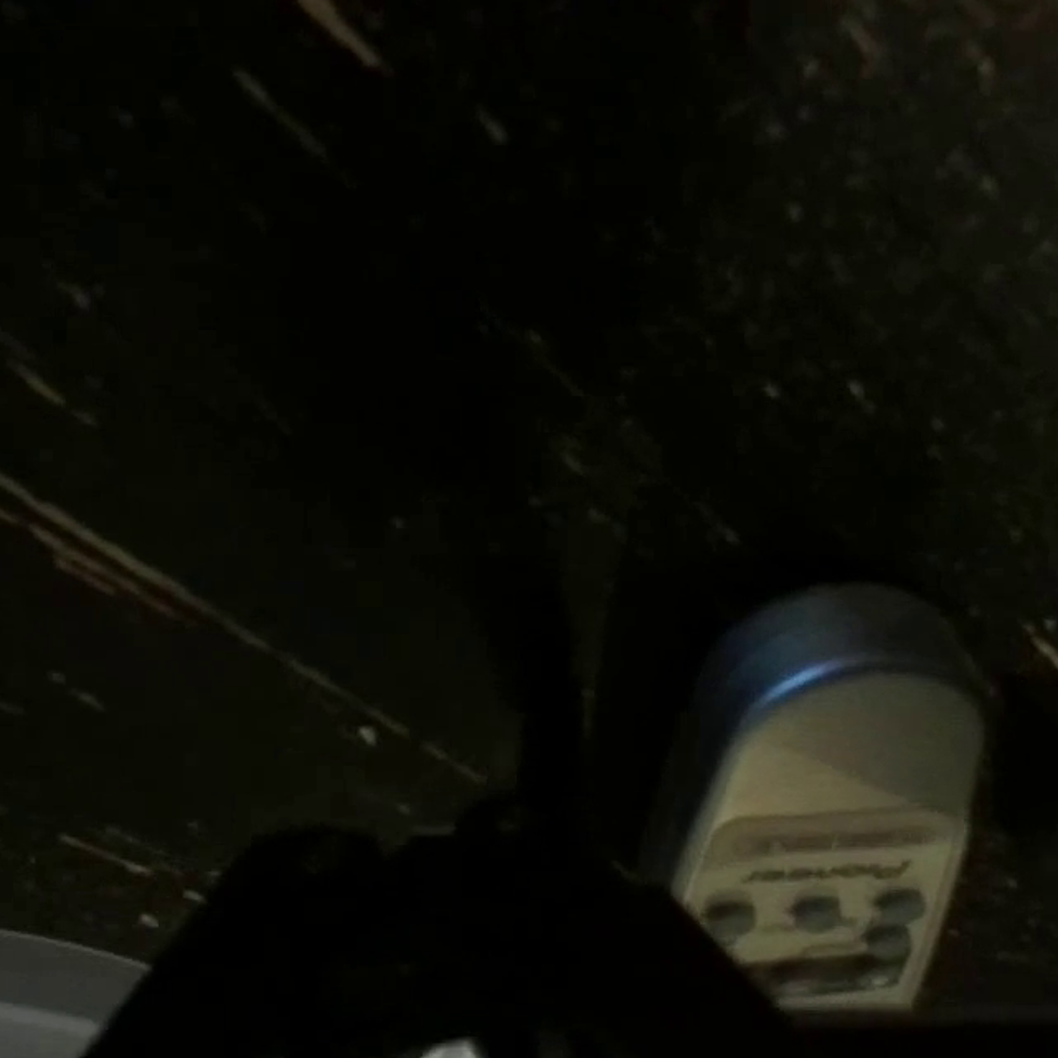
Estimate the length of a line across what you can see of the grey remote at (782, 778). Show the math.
Actual span ≈ 4.1 cm
Edges: (674, 744), (970, 837)
Span in pixels = sqrt((970 - 674)^2 + (837 - 744)^2) = 310 px
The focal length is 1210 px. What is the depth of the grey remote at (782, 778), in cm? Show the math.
Depth = focal length * actual span / span in pixels = 1210 * 4.1 / 310 = 16.0 cm
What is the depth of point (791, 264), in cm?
13.1
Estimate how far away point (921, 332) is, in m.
0.139
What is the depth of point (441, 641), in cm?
15.7
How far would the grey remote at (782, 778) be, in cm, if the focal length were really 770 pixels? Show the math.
Depth = focal length * actual span / span in pixels = 770 * 4.1 / 310 = 10.2 cm
